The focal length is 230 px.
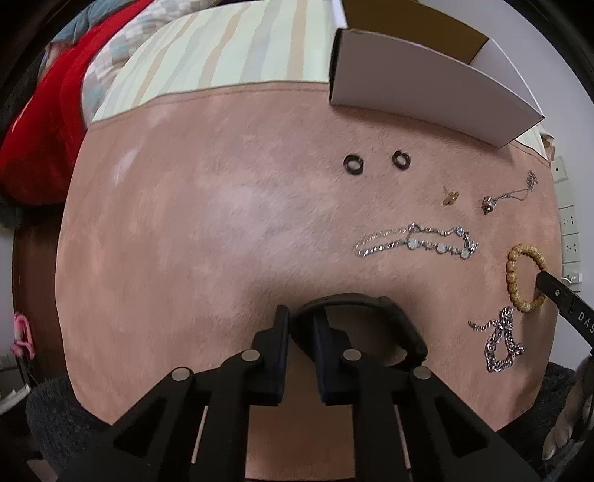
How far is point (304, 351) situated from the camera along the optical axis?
11.7 centimetres

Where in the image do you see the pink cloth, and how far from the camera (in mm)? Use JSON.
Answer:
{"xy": [185, 222], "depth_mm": 130}

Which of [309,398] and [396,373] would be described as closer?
[396,373]

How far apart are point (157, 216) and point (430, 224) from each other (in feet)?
0.589

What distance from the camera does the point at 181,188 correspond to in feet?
0.434

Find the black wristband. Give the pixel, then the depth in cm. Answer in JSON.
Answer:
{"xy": [371, 315], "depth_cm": 12.4}

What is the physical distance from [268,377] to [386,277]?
8.7cm

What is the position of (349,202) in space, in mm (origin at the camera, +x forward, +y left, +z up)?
(130, -30, 29)

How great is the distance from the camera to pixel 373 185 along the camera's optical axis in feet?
0.431

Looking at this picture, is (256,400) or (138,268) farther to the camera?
(138,268)

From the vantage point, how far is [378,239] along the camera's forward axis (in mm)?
128

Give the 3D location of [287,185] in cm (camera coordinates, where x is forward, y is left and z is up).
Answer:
(13.2, 0.7, 3.9)

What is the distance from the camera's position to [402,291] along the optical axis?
0.407 feet

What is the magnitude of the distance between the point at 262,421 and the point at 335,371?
0.087 metres

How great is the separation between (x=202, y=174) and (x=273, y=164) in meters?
0.047

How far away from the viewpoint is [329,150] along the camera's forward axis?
0.134 meters

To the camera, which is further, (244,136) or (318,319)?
(244,136)

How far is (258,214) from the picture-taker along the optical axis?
13.0 centimetres

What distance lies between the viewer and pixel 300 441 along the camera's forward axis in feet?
0.371
